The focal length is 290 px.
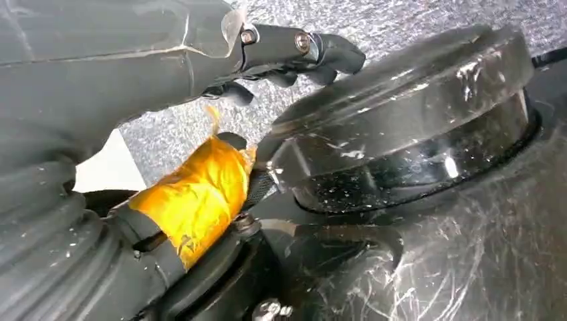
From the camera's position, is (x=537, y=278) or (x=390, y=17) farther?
(x=390, y=17)

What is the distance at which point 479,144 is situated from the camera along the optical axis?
81mm

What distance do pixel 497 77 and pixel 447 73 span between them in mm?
15

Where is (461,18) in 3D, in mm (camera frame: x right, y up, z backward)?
(259, 208, -415)

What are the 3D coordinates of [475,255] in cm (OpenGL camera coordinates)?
(5.0, -2.4, -7.5)

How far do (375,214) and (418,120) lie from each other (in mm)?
30

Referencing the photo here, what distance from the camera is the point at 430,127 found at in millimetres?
77

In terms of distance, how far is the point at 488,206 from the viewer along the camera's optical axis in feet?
0.25

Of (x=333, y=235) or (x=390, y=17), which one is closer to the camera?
(x=333, y=235)

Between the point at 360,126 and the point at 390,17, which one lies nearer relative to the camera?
the point at 360,126

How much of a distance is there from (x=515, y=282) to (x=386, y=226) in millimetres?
37

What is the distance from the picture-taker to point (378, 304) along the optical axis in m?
0.07

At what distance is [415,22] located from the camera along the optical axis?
0.45 m

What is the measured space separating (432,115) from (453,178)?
0.067ft

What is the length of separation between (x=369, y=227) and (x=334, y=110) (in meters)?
0.04

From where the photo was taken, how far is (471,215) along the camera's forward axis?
0.07 metres

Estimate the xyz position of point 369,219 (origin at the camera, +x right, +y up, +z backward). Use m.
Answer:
(0.026, -0.017, -0.087)

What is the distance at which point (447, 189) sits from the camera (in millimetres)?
82

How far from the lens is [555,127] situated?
8.9 centimetres

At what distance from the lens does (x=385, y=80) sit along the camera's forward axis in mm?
83

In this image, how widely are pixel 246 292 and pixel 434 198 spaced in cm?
5.8
